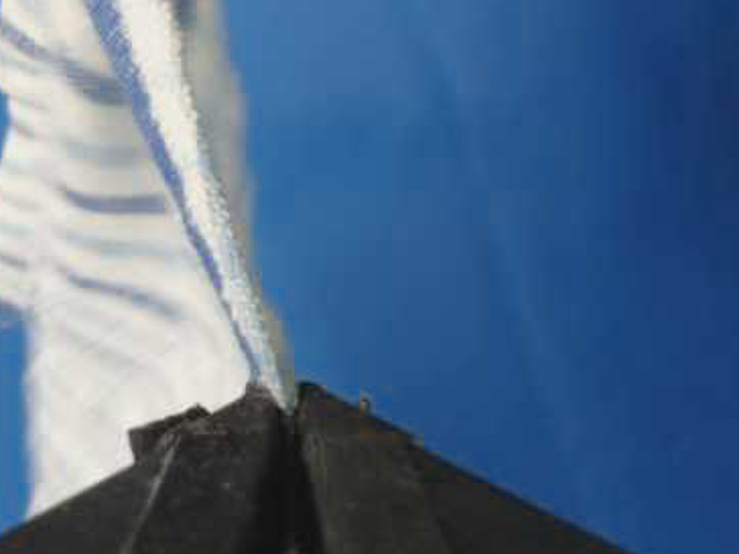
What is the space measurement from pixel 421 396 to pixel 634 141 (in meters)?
0.128

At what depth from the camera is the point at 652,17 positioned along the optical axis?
52.3 cm

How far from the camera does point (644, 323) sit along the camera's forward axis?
0.477 metres

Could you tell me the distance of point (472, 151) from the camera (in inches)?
19.69

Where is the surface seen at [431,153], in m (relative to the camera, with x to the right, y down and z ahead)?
(0.023, -0.046, 0.500)

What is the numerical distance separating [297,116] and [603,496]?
7.09 inches

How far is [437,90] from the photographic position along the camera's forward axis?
0.510m

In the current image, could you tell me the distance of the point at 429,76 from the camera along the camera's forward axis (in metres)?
0.512

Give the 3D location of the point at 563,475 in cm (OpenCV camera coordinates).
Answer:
(6.7, 6.8, 45.5)

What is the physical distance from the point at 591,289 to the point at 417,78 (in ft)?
0.347

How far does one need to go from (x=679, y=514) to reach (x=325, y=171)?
0.176 m

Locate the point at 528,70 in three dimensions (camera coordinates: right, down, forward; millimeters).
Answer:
(60, -78, 514)

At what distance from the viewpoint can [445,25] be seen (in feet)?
1.708

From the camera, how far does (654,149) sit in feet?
1.647

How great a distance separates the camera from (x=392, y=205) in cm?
49.1

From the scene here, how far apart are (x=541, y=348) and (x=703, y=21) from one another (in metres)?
0.149

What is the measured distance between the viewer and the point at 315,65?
0.512 meters

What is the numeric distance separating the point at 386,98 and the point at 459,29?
0.135 feet
